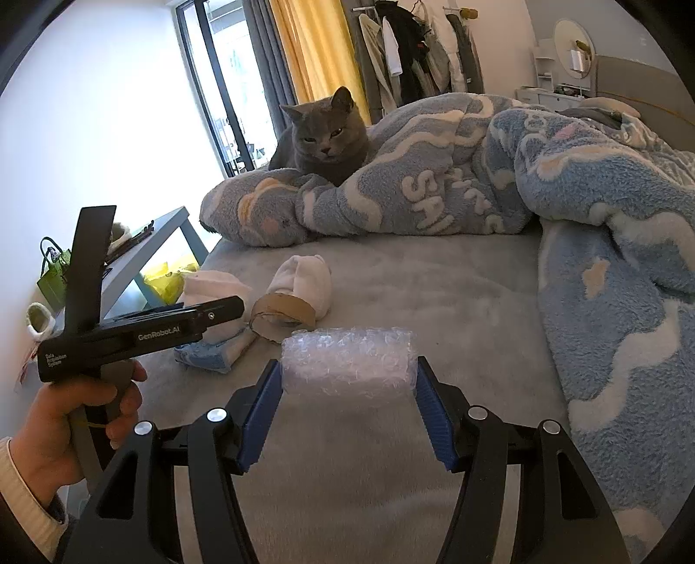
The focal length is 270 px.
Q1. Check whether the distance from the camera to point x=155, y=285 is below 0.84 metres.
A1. No.

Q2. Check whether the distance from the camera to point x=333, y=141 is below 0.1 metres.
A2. No.

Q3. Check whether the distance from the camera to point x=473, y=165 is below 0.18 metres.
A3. No.

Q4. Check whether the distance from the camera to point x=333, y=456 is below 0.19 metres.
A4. Yes.

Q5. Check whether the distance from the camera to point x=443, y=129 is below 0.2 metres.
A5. No.

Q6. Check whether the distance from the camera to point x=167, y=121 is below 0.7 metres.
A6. No.

